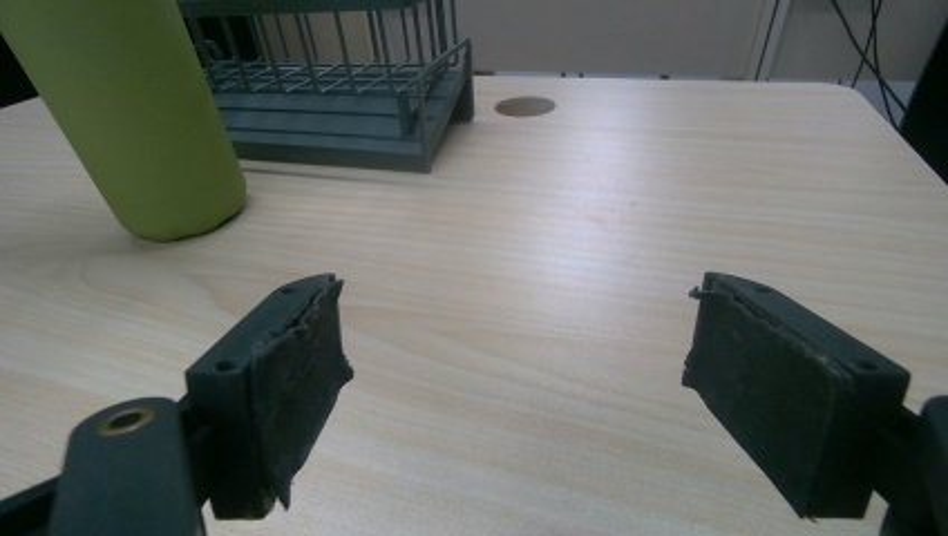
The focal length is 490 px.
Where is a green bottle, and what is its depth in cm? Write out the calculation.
Position in the image: (137, 115)
Endpoints: (67, 140), (198, 59)
Size in pixels = √((198 - 67)² + (140 - 59)²) = 154 px
Real size ≈ 7.3 cm
Distance = focal length × real size / size in pixels = 490 × 7.3 / 154 = 23.2 cm
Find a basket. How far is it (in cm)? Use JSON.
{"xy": [338, 101], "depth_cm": 35.0}
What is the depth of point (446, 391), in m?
0.172
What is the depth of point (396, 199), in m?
0.286
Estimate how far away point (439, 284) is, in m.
0.221
